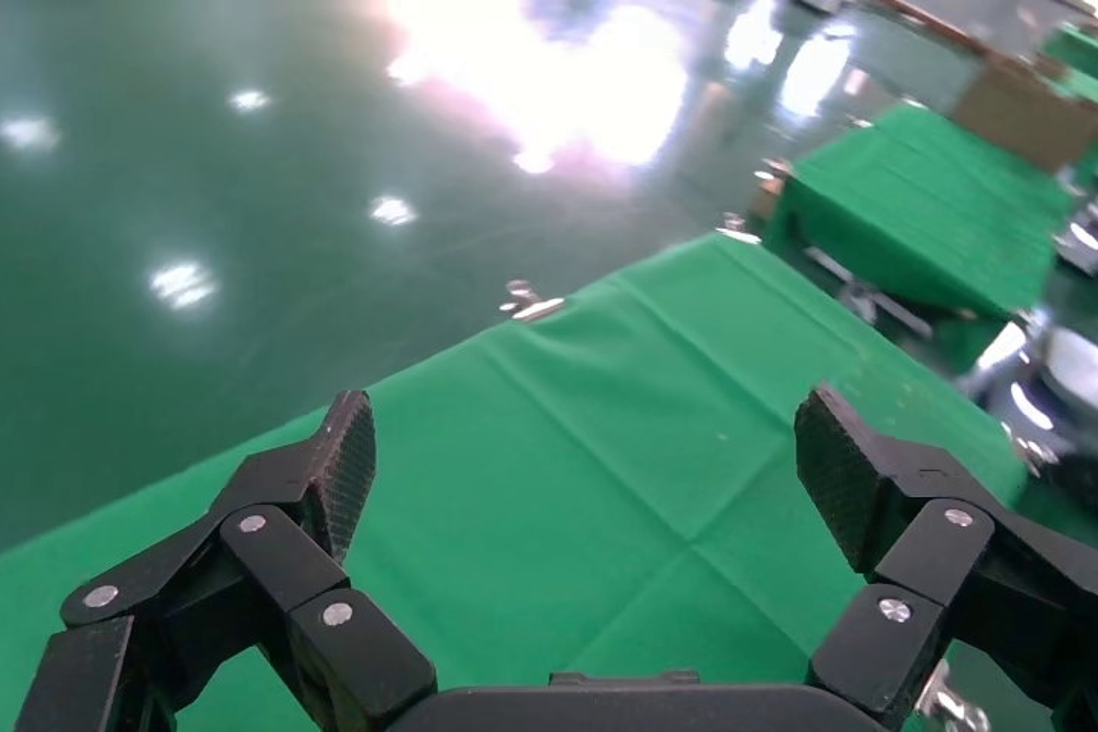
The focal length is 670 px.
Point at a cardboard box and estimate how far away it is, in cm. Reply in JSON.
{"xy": [1046, 125], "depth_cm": 213.0}
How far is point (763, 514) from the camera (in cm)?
77.2
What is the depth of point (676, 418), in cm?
84.1
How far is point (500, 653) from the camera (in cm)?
56.4
